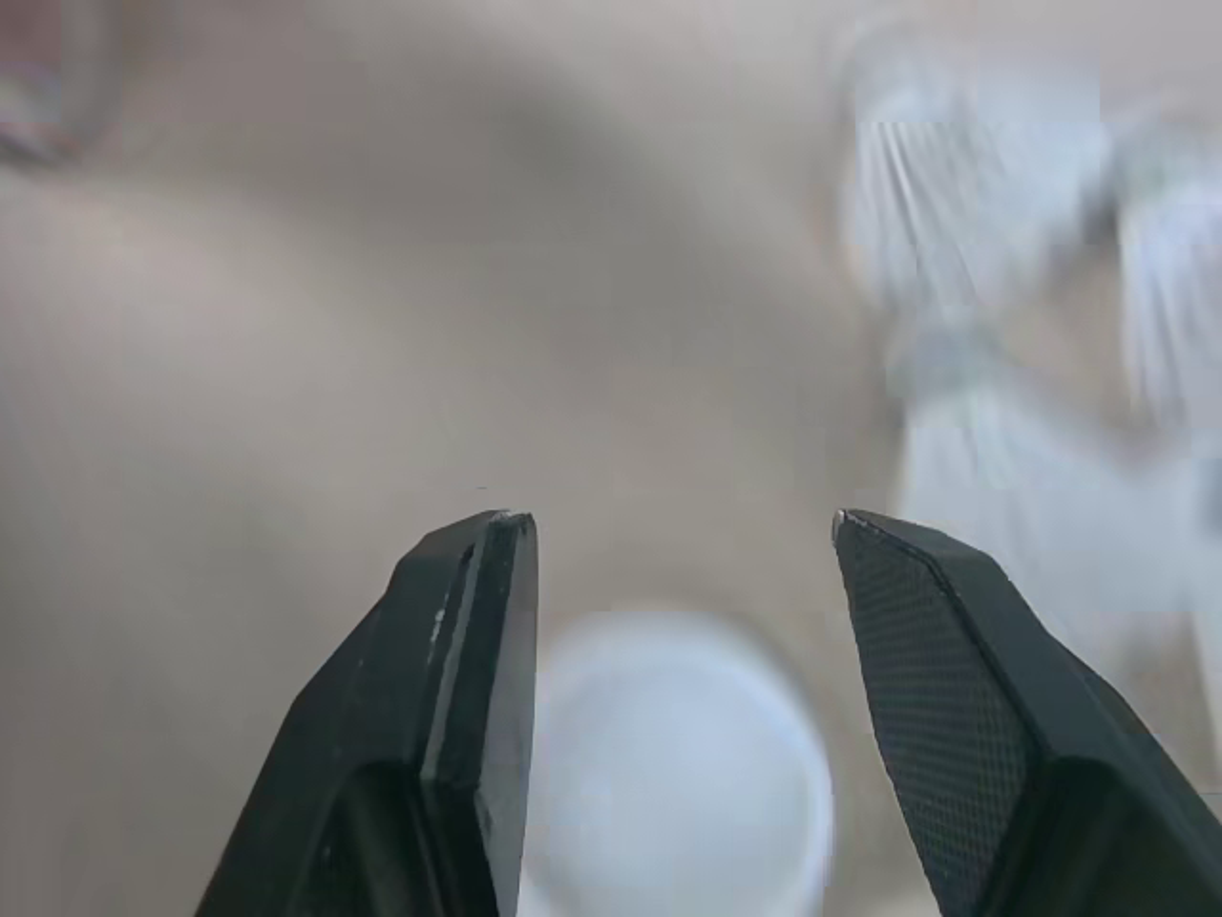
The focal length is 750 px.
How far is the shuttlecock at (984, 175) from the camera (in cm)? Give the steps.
Physical size ~ 6.6 cm
Opposite edges: (850, 175), (1110, 175)
Size in pixels = 1110 - 850 = 260 px
Depth = focal length * physical size / size in pixels = 750 * 6.6 / 260 = 19.0 cm
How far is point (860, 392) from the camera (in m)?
0.179
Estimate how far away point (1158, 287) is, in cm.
16.7
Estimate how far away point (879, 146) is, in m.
0.202
